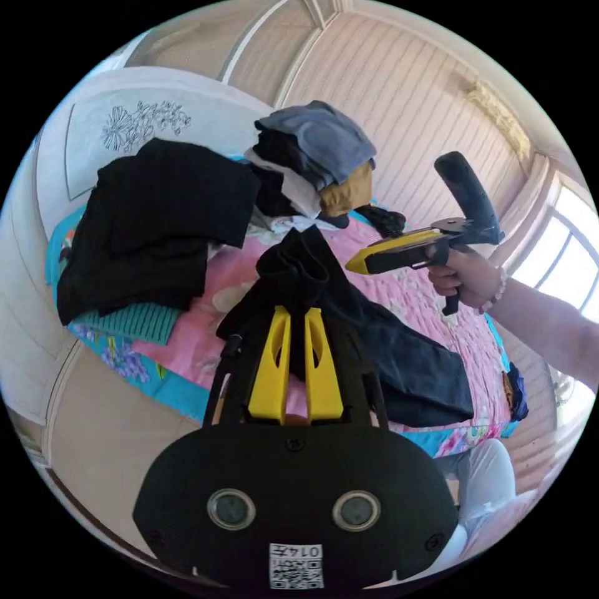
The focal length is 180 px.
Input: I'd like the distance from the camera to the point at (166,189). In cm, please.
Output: 14.4
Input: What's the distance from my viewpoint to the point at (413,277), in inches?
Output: 23.8
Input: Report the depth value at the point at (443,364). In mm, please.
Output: 300
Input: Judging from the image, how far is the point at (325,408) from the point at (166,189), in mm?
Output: 263
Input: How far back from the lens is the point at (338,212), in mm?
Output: 347
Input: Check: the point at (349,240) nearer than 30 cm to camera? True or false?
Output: False
